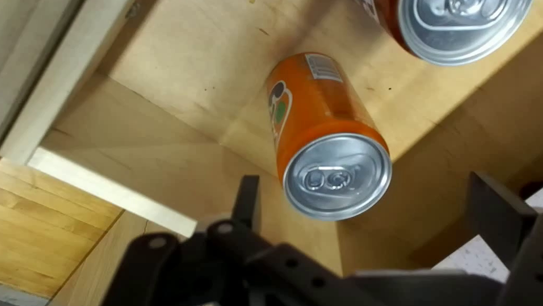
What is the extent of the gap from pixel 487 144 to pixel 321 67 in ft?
0.579

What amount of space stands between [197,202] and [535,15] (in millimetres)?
256

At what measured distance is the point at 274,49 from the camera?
9.95 inches

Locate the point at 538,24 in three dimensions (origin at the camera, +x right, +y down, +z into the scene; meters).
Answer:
(0.185, -0.089, 0.254)

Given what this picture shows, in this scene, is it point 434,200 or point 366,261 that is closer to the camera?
point 366,261

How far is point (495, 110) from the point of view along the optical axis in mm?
291

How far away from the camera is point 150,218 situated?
20.7 cm

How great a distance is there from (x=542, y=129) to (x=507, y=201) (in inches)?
9.08

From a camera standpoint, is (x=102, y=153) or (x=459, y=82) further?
(x=459, y=82)

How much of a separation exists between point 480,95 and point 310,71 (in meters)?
0.148

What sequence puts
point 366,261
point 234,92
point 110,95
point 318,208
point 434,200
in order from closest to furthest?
1. point 318,208
2. point 110,95
3. point 234,92
4. point 366,261
5. point 434,200

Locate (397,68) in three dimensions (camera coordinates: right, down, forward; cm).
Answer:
(8.9, -6.0, 26.6)

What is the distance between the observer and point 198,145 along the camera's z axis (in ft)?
0.888

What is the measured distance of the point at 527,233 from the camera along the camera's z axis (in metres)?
0.118

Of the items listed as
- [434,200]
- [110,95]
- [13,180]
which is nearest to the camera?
[110,95]

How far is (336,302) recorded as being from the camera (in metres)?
0.076

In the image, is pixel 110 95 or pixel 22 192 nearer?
pixel 110 95

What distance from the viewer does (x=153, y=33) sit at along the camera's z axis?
243 mm

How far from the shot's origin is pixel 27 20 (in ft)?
0.428

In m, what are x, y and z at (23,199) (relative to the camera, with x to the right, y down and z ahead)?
(-0.732, 0.137, 1.177)

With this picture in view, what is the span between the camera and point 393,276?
0.092 metres

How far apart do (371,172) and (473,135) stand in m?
0.168

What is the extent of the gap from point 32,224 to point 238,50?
4.091 ft
